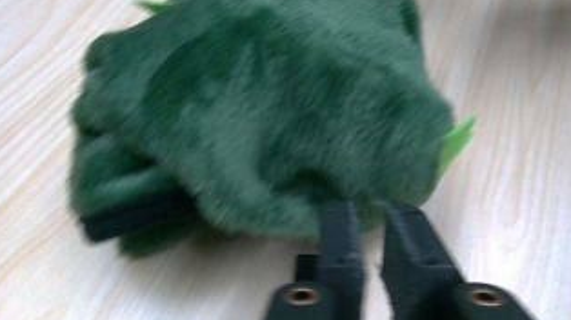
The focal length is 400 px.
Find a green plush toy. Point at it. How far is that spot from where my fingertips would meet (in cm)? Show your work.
Where the fingertips would meet: at (368, 235), depth ≈ 11.4 cm
Green plush toy: at (260, 106), depth ≈ 13.4 cm
Ahead = object depth − fingertip depth = 13.4 − 11.4 = 2.0 cm
Right of the fingertips ≈ -3.5 cm
Down from the fingertips ≈ -4.2 cm
Straight-line distance = √(ahead² + right² + down²) = √(2.0² + (-3.5)² + (-4.2)²) = 5.8 cm
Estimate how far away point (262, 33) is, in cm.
13.2
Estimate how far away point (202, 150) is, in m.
0.13
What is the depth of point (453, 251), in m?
0.18
